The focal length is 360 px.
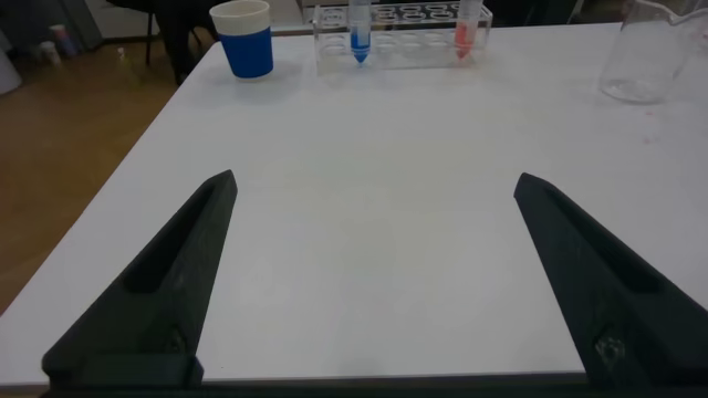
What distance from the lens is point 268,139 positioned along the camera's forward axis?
15.61 inches

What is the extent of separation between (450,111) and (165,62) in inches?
102.69

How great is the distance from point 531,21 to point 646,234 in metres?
1.040

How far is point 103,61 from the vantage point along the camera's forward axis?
2.533 m

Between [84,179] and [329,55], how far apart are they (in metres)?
1.501

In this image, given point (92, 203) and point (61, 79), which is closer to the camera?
point (92, 203)

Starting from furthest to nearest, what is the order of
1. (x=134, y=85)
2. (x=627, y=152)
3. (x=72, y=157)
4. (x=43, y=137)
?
(x=134, y=85)
(x=43, y=137)
(x=72, y=157)
(x=627, y=152)

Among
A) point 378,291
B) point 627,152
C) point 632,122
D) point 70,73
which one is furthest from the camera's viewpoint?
point 70,73

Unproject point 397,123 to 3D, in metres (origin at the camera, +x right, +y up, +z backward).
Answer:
(0.057, 0.086, -0.411)

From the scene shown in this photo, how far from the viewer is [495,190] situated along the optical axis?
32.1 cm

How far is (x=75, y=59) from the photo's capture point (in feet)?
8.501

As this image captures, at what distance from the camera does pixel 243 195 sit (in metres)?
0.331

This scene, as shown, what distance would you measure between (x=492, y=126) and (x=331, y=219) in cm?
22.3

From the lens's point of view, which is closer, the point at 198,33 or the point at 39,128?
the point at 39,128

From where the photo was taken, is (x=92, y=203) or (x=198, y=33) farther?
(x=198, y=33)

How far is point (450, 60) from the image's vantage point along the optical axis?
1.698 ft

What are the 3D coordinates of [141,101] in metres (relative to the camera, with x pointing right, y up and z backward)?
(-1.196, 0.559, -2.051)

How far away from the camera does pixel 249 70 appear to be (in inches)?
19.38

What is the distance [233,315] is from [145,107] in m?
2.113

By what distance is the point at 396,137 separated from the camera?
0.390 m

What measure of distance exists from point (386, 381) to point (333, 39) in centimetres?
49.1

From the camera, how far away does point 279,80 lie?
0.506 meters

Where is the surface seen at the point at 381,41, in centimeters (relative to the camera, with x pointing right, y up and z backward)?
(5.2, 24.6, -56.0)
